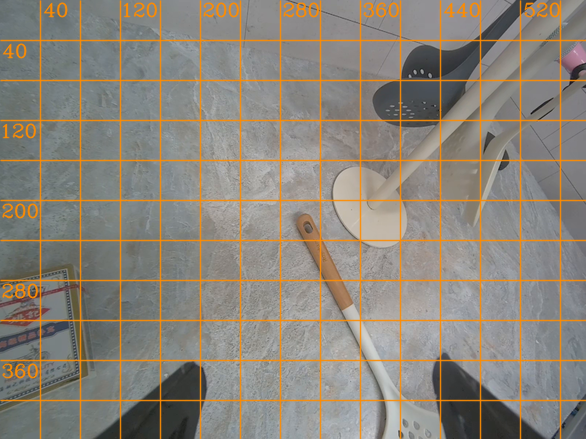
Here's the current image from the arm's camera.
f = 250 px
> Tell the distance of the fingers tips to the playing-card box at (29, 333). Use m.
0.233 m
